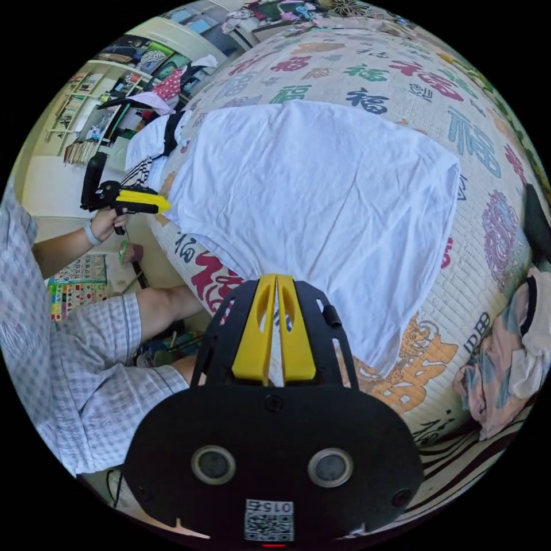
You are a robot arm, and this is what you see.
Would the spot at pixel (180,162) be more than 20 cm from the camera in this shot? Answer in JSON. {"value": true}
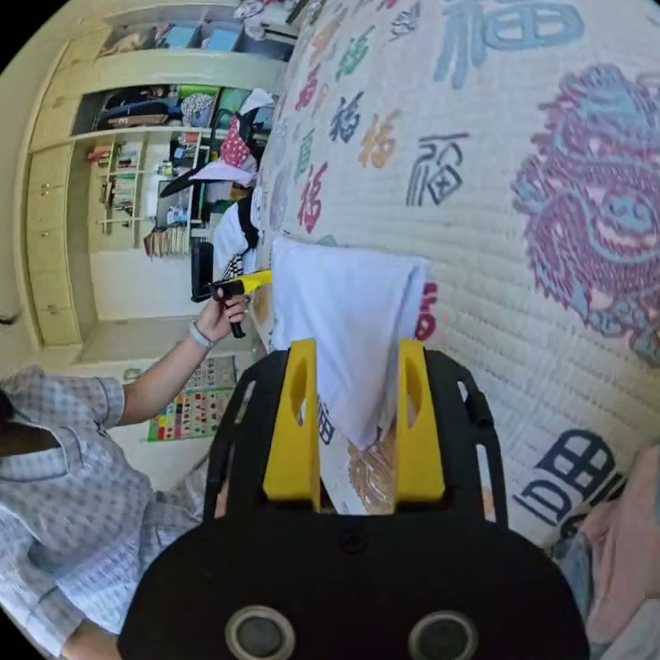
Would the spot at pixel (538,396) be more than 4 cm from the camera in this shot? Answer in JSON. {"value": true}
